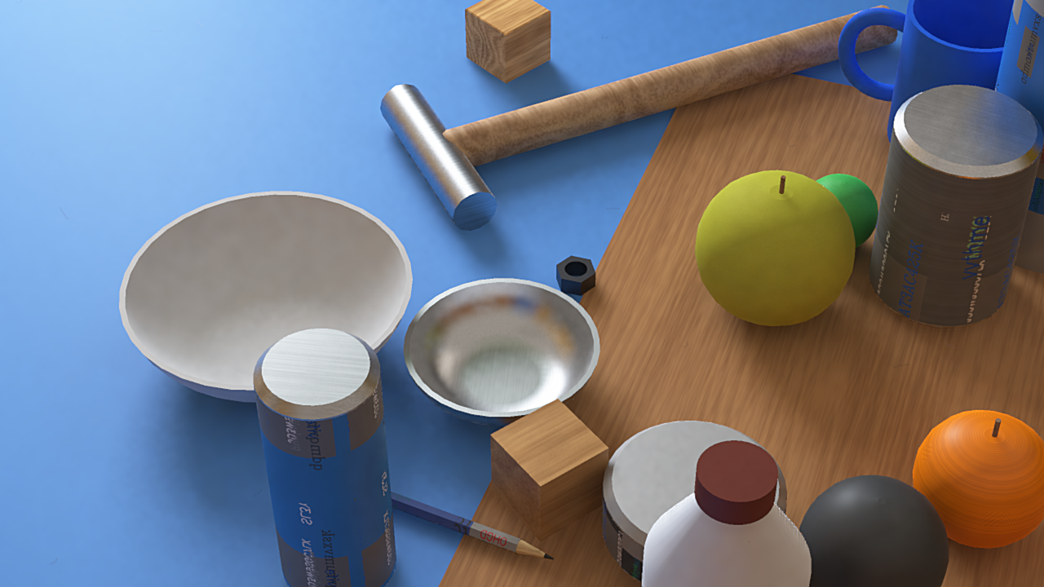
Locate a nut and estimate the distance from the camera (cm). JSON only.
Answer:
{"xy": [577, 269], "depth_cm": 99.0}

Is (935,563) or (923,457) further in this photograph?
(923,457)

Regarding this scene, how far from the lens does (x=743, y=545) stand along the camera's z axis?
0.671 metres

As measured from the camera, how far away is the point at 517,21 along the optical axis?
3.624 ft

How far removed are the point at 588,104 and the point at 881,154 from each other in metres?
0.175

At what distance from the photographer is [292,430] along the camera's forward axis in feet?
2.448

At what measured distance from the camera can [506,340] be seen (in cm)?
95.0

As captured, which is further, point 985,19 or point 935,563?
point 985,19

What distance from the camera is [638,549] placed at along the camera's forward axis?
0.820 metres

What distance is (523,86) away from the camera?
1.119m

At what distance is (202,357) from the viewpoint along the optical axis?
3.093 feet

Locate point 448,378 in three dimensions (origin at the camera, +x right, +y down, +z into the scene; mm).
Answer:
(-38, 44, 929)

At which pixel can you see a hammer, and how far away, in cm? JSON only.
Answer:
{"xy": [594, 110], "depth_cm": 106.7}

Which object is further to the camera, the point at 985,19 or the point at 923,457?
the point at 985,19

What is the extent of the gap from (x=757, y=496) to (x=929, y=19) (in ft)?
1.599

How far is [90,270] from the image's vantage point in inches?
39.33

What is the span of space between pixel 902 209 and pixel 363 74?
1.213ft

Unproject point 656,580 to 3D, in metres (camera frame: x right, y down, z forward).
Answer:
(0.051, 0.109, 0.691)

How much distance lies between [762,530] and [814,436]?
0.787 ft
